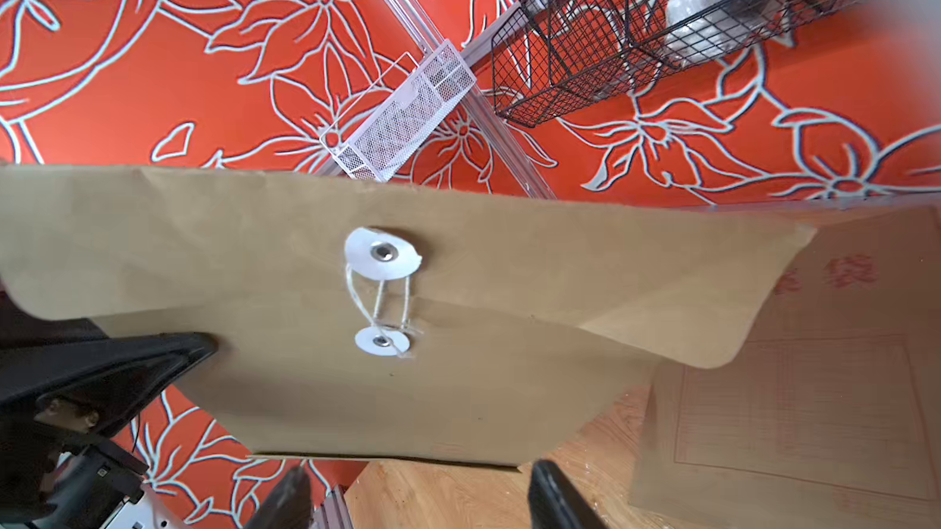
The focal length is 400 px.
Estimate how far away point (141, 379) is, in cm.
19.2
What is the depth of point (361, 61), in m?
0.776
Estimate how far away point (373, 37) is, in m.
0.781
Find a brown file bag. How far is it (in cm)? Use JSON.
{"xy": [480, 280], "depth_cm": 12.4}
